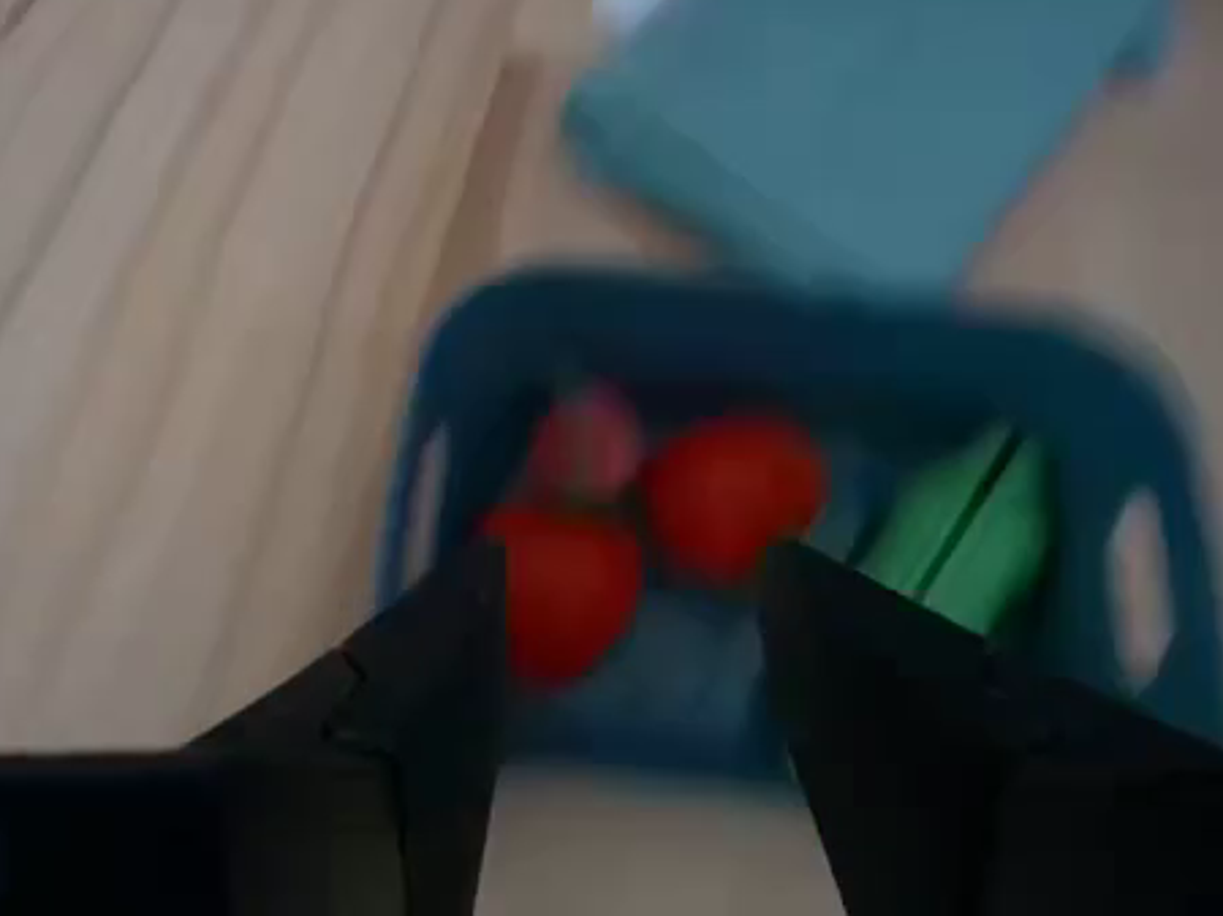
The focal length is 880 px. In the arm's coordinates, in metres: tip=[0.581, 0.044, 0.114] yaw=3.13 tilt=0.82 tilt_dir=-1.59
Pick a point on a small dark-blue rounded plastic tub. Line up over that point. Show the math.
Small dark-blue rounded plastic tub: pixel (903, 376)
Going straight down, the gripper lands at: (599, 725)
Error right in the image ≈ 0.073 m
Error up in the image ≈ 0.074 m
Image right, in the arm's axes = (cos(yaw), sin(yaw)) = (cos(3.13), sin(3.13)) = (-1.000, 0.012)
Image up, in the arm's axes = (-sin(yaw), cos(yaw)) = (-0.012, -1.000)
Move = error right × image right + error up × image up = 0.073 × (-1.000, 0.012) + 0.074 × (-0.012, -1.000) = (-0.074, -0.073) m
Goal = tip + move = (0.581, 0.044) + (-0.074, -0.073) = (0.507, -0.029) m
Distance to move = √((-0.074)² + (-0.073)²) = 0.104 m
Lined up before moving (within 0.02 m)? 0.104 ≥ 0.02, so no
